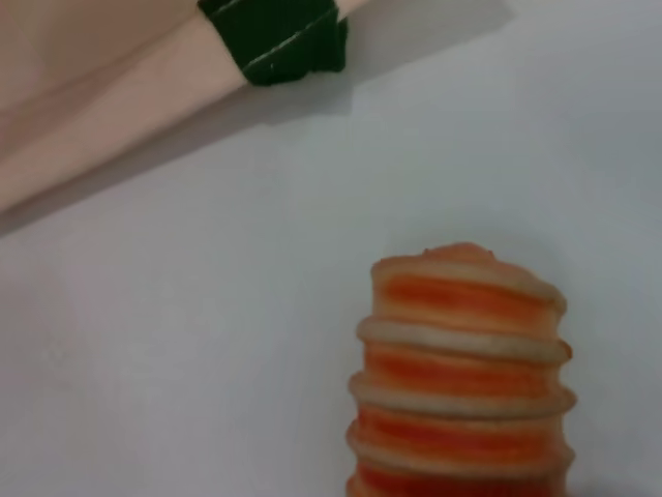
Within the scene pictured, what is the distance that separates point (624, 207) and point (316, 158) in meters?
0.111

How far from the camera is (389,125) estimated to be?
22.4 cm

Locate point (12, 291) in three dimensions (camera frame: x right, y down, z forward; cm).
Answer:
(-10.4, 1.3, 20.2)

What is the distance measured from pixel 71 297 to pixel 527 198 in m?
0.157

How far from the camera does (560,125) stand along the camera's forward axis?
9.01 inches

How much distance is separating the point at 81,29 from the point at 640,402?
8.62 inches

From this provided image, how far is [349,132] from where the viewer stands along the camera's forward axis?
22.2cm

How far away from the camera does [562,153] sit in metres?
0.226

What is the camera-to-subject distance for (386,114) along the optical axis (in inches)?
8.84

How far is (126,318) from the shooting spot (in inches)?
8.01

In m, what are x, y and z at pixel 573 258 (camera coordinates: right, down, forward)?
(0.082, 0.003, 0.219)

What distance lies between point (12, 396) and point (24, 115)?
88 mm

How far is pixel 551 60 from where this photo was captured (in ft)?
0.768

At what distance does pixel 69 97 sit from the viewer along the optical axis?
7.83 inches

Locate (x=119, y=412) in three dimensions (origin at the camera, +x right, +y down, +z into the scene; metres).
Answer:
(-0.069, 0.051, 0.200)

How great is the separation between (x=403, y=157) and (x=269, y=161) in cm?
4.7

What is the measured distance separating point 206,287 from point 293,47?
81 mm

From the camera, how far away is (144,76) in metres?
0.198
